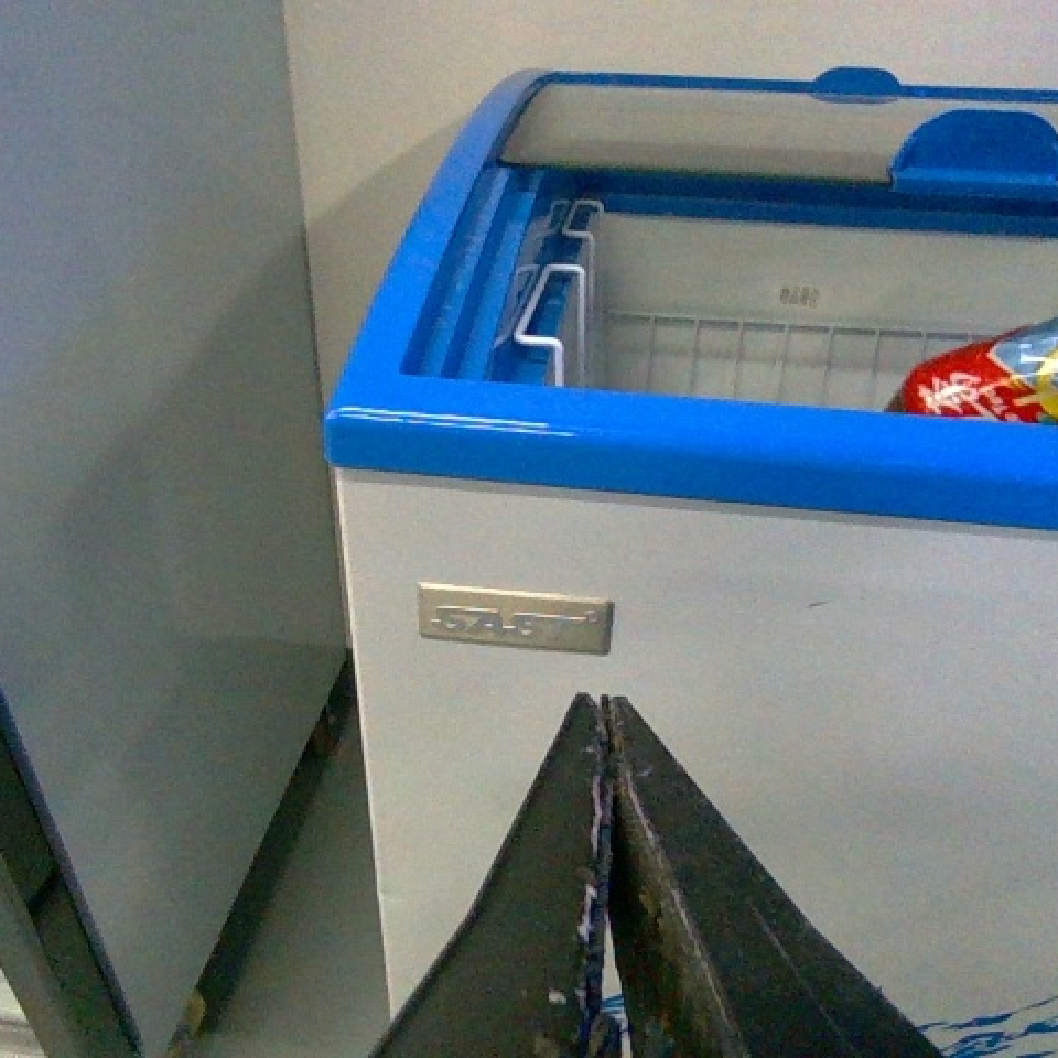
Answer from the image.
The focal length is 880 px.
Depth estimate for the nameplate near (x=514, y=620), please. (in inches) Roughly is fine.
About 12 in
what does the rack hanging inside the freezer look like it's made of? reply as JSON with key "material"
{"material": "coated metal wire"}
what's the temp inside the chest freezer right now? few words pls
Can't tell from the photo
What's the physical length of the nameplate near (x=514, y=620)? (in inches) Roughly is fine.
About 3 in
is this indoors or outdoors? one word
Indoors
